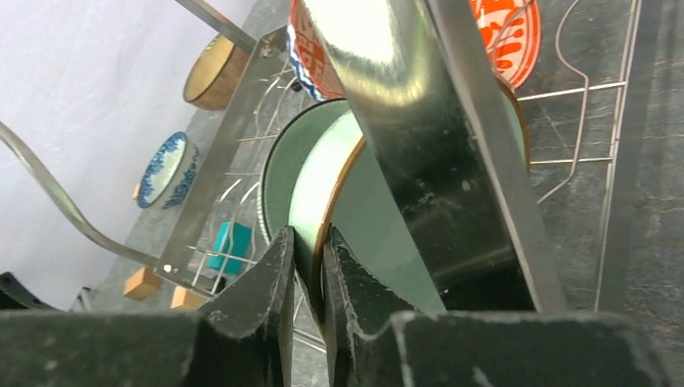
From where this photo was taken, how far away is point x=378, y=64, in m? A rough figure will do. Depth: 0.06 m.
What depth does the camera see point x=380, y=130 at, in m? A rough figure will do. Roughly 0.07 m.
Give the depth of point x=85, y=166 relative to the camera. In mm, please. It's about 717 mm away.
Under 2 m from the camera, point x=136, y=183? Yes
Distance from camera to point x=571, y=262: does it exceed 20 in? No
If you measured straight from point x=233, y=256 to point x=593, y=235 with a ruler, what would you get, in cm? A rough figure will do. 32 cm
